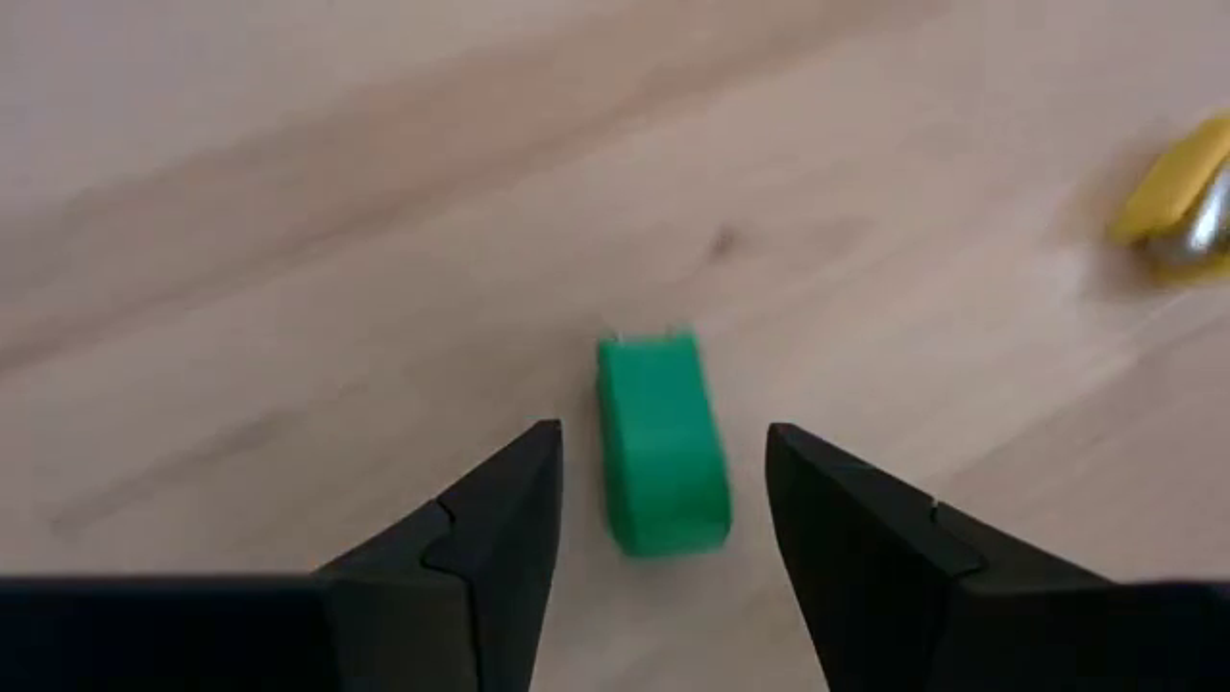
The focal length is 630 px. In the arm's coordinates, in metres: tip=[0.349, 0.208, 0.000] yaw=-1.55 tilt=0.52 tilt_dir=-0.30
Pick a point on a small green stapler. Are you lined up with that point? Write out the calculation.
Small green stapler: at (660, 443)
Where the gripper would land: (671, 452)
Gap right in the image ≈ -0.004 m
Gap up in the image ≈ 0.001 m
Image right, in the arm's axes = (cos(yaw), sin(yaw)) = (cos(-1.55), sin(-1.55)) = (0.021, -1.000)
Image up, in the arm's axes = (-sin(yaw), cos(yaw)) = (1.000, 0.021)
Move = gap right × image right + gap up × image up = -0.004 × (0.021, -1.000) + 0.001 × (1.000, 0.021) = (0.001, 0.004) m
Goal = tip + move = (0.349, 0.208) + (0.001, 0.004) = (0.350, 0.212) m
Distance to move = √(0.001² + 0.004²) = 0.004 m
Lined up (within 0.02 m)? 0.004 < 0.02, so yes
